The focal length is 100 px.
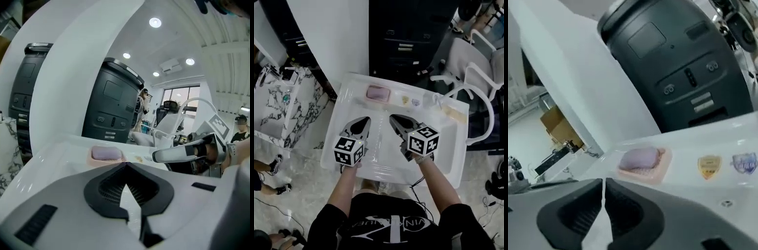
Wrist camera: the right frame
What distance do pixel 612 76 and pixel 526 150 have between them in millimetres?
3294

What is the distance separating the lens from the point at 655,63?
1.536ft

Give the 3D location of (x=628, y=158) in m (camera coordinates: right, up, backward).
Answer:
(-0.010, -0.077, -0.235)

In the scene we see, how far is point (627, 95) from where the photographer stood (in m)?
0.451

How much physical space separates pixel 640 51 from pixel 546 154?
3261 mm

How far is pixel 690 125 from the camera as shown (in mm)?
548

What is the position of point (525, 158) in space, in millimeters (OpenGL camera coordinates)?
(-2873, -927, -1781)

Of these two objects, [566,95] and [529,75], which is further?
[529,75]

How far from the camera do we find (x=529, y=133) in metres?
2.016

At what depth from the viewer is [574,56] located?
306mm

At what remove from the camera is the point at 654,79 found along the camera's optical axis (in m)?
0.507

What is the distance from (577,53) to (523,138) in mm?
3302

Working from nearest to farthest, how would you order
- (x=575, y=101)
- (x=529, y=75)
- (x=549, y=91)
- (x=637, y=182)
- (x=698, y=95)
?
(x=637, y=182) < (x=575, y=101) < (x=698, y=95) < (x=549, y=91) < (x=529, y=75)

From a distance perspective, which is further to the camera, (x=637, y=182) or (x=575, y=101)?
(x=575, y=101)

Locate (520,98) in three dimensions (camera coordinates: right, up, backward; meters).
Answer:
(-2.867, 0.776, -1.651)

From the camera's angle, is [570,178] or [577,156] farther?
[577,156]

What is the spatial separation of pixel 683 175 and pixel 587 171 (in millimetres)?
291

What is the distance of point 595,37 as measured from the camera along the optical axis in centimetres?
41.9

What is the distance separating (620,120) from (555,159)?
3.777ft

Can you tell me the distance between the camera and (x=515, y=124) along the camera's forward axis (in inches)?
69.87

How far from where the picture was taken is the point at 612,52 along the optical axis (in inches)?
20.07

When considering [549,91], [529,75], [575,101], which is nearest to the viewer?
[575,101]

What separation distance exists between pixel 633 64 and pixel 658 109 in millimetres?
274
